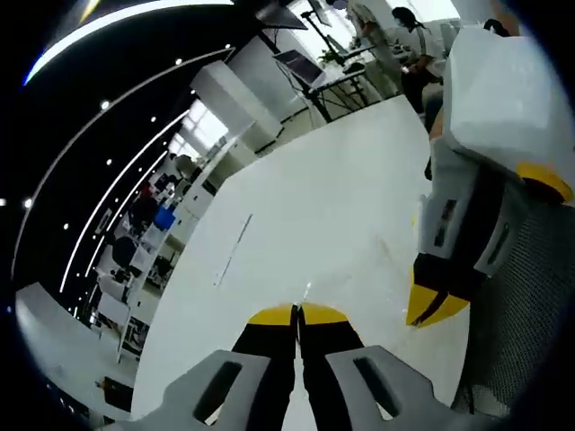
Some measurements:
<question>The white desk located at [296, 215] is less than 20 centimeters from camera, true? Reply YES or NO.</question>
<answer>NO</answer>
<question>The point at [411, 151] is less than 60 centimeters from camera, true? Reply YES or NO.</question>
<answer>YES</answer>
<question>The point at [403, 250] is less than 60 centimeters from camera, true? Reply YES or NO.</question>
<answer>YES</answer>
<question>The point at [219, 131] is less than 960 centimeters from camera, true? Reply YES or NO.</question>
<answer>YES</answer>
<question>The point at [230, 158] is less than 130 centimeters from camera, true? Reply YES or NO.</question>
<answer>NO</answer>
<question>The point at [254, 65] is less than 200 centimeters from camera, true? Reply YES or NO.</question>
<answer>NO</answer>
